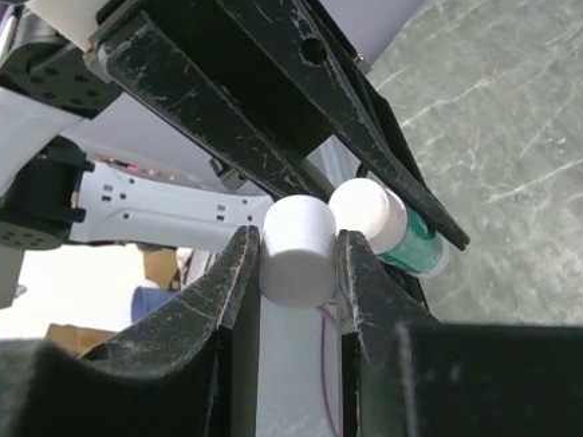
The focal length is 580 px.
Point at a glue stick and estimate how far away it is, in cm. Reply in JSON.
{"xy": [298, 228], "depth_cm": 13.6}
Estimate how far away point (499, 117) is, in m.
0.59
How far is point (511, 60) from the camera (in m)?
0.60
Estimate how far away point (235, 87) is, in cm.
19.2
